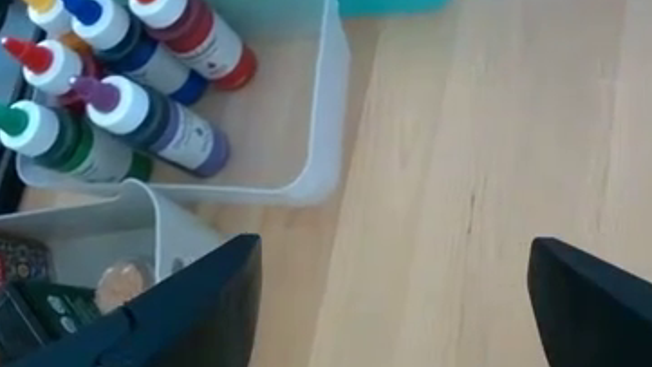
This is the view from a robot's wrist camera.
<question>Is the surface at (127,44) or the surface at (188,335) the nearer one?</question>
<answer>surface at (188,335)</answer>
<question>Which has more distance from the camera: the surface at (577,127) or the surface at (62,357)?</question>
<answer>surface at (577,127)</answer>
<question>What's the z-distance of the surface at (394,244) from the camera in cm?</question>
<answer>33</answer>
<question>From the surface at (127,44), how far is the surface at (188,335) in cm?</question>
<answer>29</answer>
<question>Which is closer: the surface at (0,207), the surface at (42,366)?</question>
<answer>surface at (42,366)</answer>
